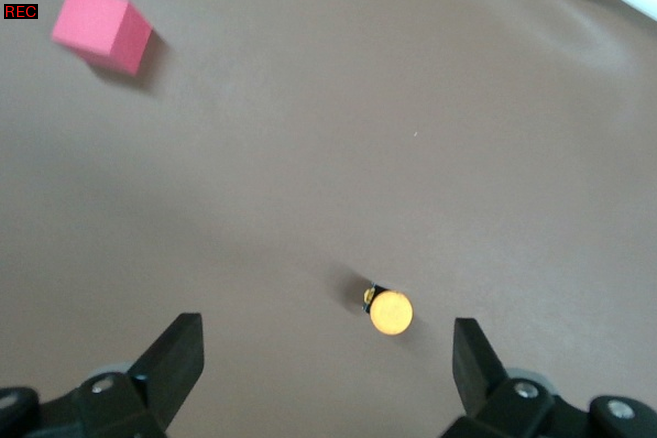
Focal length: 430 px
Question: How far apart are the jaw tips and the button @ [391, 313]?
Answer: 232 mm

